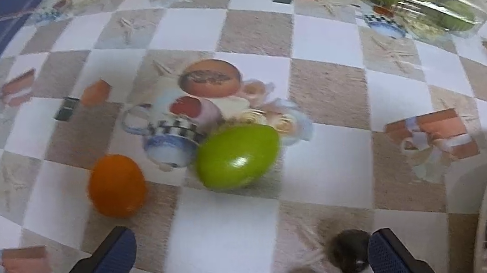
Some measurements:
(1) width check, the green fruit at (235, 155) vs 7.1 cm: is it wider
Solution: No
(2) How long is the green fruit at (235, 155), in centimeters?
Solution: 5.0
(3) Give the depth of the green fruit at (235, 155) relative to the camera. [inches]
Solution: 6.2
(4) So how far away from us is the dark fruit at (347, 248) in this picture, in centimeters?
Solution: 14.5
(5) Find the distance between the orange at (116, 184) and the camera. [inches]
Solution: 5.9
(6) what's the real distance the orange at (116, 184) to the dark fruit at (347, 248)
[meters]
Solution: 0.137
